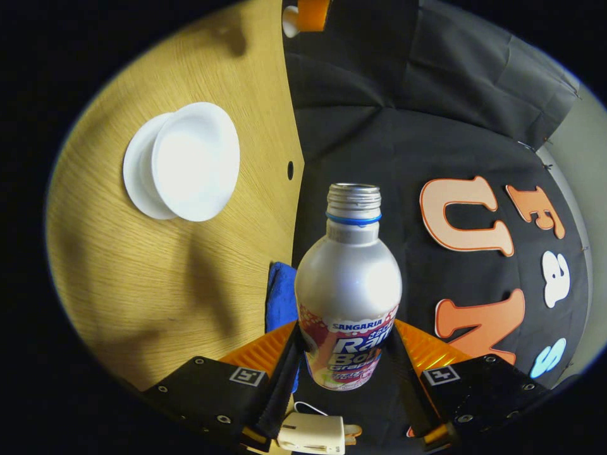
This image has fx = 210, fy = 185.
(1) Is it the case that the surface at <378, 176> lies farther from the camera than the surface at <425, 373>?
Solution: Yep
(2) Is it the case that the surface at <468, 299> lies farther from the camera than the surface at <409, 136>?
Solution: Nope
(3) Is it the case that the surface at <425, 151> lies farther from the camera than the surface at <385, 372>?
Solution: Yep
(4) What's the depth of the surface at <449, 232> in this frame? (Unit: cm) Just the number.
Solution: 40
